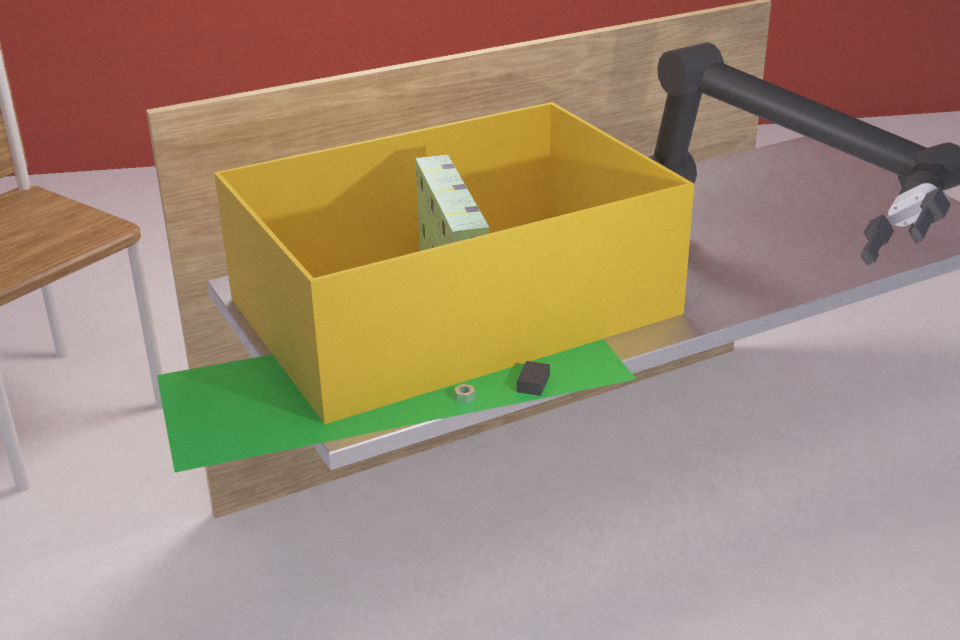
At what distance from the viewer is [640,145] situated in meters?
2.544

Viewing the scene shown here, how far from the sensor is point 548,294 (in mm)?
1712

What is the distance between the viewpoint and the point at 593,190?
78.63 inches

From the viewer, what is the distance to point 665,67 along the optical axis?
1.873m

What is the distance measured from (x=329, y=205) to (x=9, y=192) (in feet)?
3.878

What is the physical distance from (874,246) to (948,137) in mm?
2773

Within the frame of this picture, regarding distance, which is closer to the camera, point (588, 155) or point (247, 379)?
point (247, 379)

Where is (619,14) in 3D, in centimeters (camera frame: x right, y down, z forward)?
(46.9, -102.7, 401.8)

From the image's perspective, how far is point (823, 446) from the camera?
263.3cm

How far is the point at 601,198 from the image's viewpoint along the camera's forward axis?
1981 mm

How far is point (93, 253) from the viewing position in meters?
2.492

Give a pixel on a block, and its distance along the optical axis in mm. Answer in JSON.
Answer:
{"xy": [533, 378], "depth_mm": 1676}

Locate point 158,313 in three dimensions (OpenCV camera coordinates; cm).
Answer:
(-85.6, -1.7, 318.5)

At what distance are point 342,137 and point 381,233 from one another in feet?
0.951

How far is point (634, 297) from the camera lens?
70.73 inches

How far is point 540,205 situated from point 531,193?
3.4 centimetres

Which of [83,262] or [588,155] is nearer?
[588,155]

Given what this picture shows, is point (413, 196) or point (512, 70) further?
point (512, 70)
